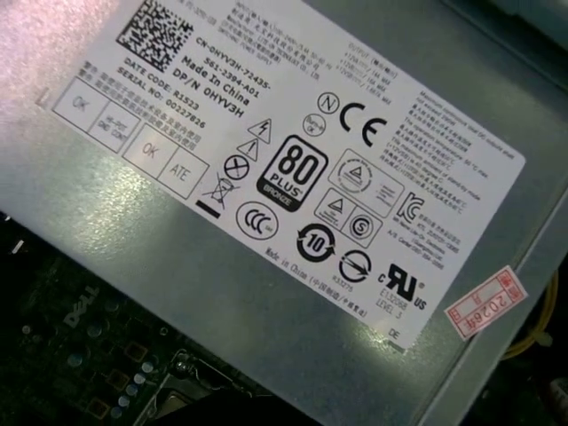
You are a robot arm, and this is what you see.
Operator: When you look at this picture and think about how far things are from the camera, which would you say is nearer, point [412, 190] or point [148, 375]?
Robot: point [412, 190]
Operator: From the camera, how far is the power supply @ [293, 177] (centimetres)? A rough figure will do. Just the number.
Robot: 6
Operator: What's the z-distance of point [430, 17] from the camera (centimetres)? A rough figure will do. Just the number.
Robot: 6
